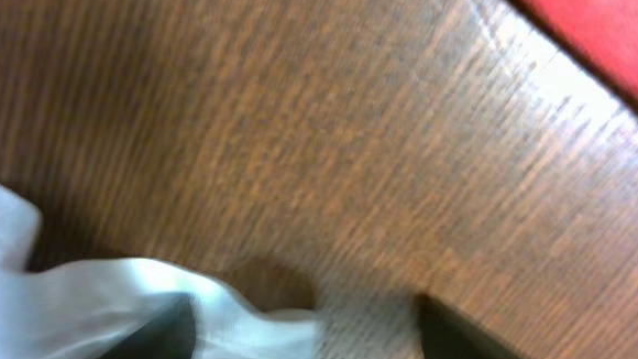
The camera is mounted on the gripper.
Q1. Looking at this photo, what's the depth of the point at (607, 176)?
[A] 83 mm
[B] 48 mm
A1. A

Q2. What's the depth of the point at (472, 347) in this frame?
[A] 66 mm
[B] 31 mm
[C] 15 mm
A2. A

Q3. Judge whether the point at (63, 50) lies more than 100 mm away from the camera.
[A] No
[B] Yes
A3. A

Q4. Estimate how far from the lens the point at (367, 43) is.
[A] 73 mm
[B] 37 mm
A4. A

